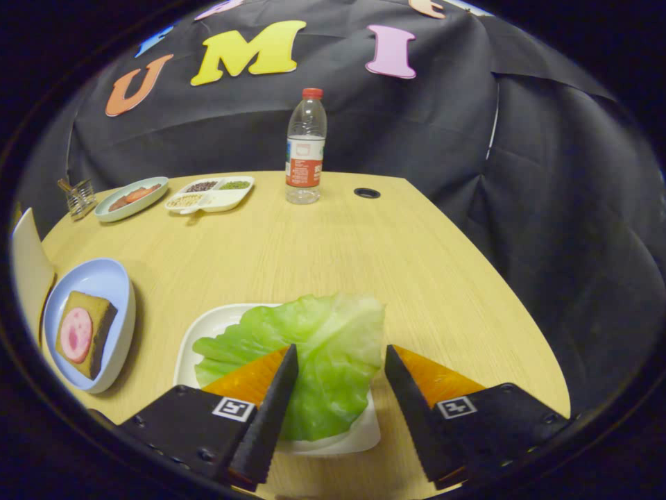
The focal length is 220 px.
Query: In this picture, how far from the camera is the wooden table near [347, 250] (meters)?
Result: Approx. 0.293 m
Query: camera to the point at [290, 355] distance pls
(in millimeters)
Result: Approx. 122 mm
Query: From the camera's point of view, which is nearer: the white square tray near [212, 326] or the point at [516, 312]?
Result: The white square tray near [212, 326]
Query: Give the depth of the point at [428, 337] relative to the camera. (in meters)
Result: Approx. 0.178 m
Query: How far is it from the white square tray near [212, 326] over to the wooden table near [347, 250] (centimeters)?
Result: Approx. 19.5 cm
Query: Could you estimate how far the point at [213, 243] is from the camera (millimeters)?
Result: Approx. 285 mm
